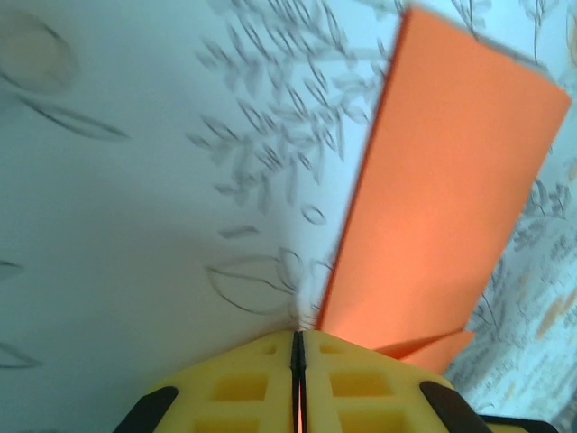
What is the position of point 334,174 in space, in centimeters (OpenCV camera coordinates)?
(1.0, -1.0, 8.1)

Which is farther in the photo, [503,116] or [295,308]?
[503,116]

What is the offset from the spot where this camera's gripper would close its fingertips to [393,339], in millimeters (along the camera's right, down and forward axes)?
(35, 10, 32)

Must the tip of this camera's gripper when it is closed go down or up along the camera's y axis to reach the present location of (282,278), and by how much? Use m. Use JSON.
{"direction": "up", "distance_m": 0.020}

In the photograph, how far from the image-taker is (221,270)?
2.85 inches

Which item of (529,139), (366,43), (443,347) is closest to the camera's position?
(366,43)

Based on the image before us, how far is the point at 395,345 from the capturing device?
0.129m

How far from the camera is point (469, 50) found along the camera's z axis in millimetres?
93

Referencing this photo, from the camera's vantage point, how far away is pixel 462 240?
12.9 cm

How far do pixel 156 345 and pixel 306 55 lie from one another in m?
0.064

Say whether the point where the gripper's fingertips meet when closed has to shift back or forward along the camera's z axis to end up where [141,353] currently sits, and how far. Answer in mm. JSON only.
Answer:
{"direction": "back", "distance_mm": 25}

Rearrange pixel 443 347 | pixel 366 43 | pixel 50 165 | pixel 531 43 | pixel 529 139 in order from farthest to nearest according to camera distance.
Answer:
1. pixel 443 347
2. pixel 529 139
3. pixel 531 43
4. pixel 366 43
5. pixel 50 165

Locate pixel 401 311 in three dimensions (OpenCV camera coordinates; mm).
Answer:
(38, 33, 122)

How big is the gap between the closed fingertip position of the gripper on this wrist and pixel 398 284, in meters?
0.041

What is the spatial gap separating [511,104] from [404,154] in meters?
0.053

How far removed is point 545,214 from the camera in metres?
0.176

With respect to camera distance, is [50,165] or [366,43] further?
[366,43]

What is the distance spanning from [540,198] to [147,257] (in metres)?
0.177

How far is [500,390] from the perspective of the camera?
257 millimetres

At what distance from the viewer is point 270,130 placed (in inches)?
2.65

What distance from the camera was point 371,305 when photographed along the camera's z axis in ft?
0.360

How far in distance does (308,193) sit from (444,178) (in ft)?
0.168

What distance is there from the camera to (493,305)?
179 mm

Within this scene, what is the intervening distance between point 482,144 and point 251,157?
0.084 meters

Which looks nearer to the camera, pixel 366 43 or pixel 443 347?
pixel 366 43

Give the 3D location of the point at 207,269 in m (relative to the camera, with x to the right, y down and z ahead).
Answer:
(-0.017, 0.010, 0.070)
